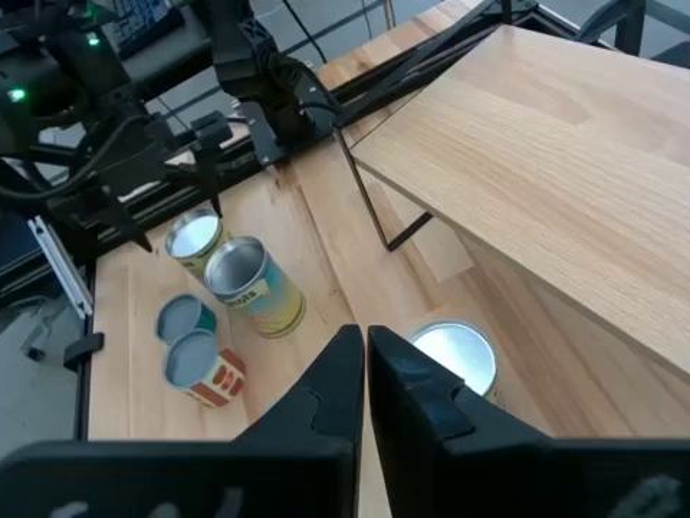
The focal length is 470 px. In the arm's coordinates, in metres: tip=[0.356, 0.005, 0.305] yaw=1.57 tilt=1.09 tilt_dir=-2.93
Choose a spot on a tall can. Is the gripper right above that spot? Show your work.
Tall can: at (199, 235)
Spot straight below the gripper: (469, 500)
Gap right in the image ≈ -0.234 m
Gap up in the image ≈ 0.283 m
Image right, in the arm's axes = (cos(yaw), sin(yaw)) = (cos(1.57), sin(1.57)) = (0.001, 1.000)
Image up, in the arm's axes = (-sin(yaw), cos(yaw)) = (-1.000, 0.001)
Move = gap right × image right + gap up × image up = -0.234 × (0.001, 1.000) + 0.283 × (-1.000, 0.001) = (-0.283, -0.234) m
Goal = tip + move = (0.356, 0.005) + (-0.283, -0.234) = (0.073, -0.229) m
Distance to move = √((-0.283)² + (-0.234)²) = 0.367 m
Lined up (within 0.02 m)? 0.367 ≥ 0.02, so no
